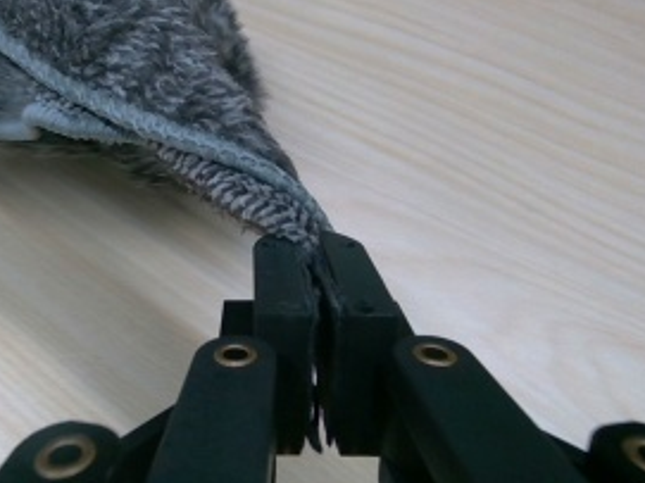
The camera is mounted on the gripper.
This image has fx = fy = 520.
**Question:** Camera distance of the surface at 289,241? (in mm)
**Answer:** 112mm, roughly.

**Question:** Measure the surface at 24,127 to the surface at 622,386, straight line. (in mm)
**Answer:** Approximately 200mm.

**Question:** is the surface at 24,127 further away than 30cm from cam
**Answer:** No.

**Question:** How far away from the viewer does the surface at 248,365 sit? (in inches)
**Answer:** I'd say 2.7in.

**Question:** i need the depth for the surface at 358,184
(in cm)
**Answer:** That's 20.3cm.

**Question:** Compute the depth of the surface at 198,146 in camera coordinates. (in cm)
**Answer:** 12.4cm from the camera.

